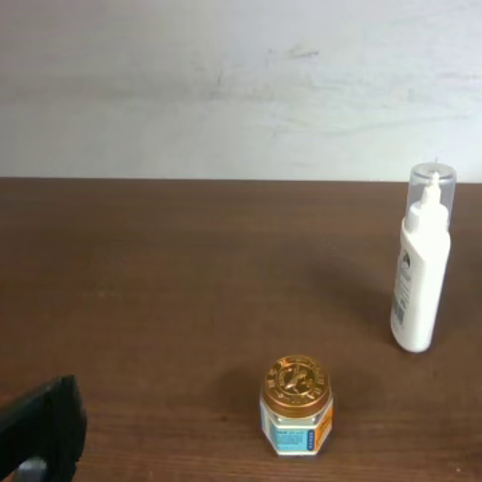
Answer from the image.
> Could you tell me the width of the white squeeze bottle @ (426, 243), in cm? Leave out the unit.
3.2
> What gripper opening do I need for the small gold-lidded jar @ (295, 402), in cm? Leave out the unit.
4.2
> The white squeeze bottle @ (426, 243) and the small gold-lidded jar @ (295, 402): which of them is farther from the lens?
white squeeze bottle
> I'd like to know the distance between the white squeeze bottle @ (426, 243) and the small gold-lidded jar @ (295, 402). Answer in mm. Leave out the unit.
136
